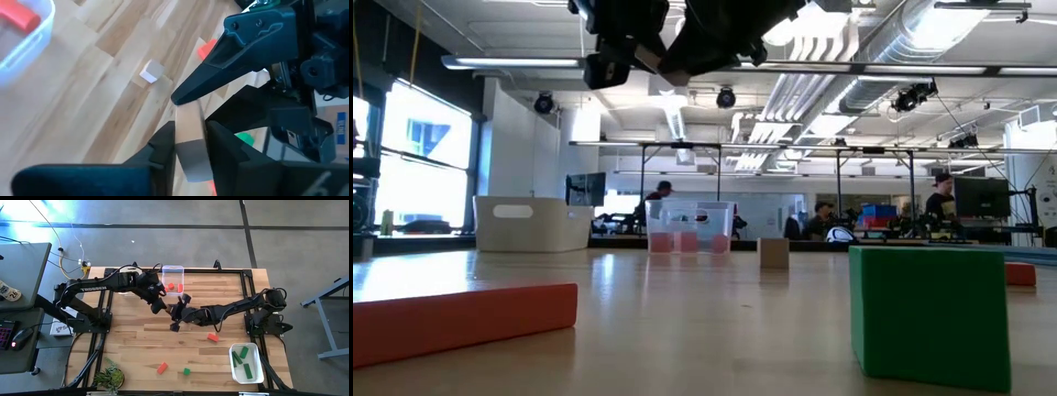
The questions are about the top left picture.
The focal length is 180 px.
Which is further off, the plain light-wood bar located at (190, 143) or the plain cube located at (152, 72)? plain cube
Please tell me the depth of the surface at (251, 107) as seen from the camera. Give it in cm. 13.8
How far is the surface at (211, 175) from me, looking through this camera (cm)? 9.5
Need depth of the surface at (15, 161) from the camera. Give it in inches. 9.1
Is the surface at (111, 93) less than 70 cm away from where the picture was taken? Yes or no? Yes.
